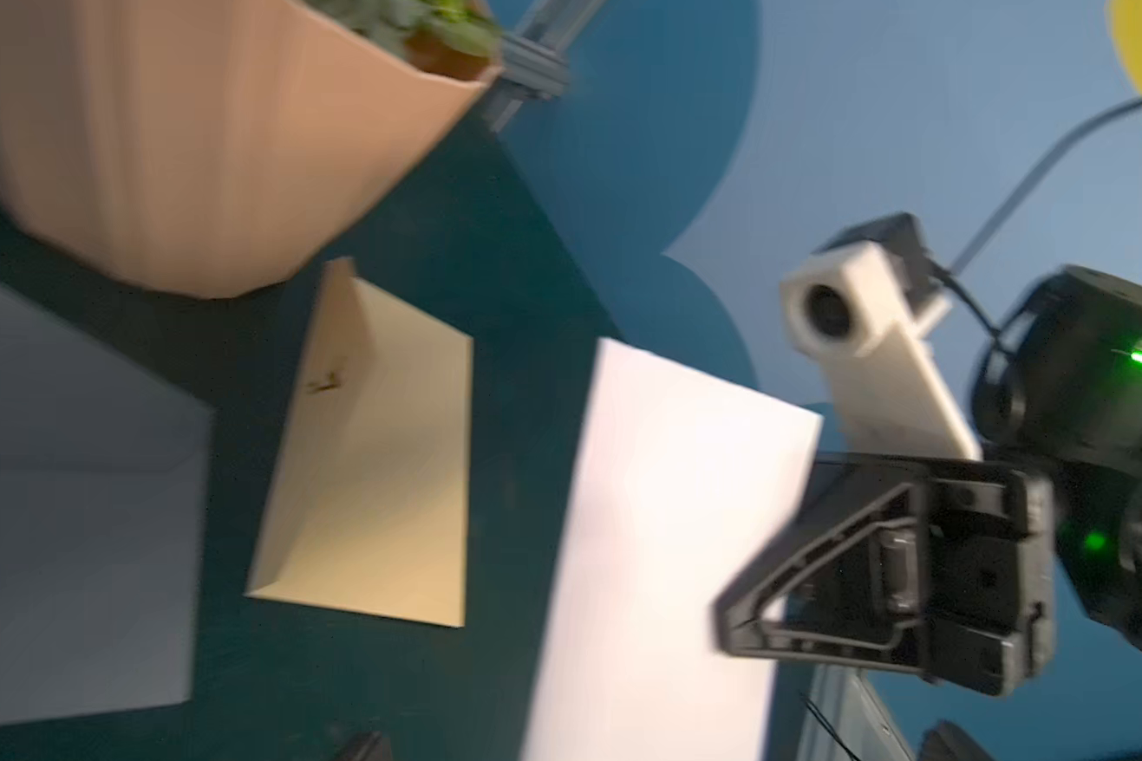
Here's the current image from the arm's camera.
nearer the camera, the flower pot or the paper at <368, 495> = flower pot
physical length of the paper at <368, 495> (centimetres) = 18.5
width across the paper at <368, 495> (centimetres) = 10.0
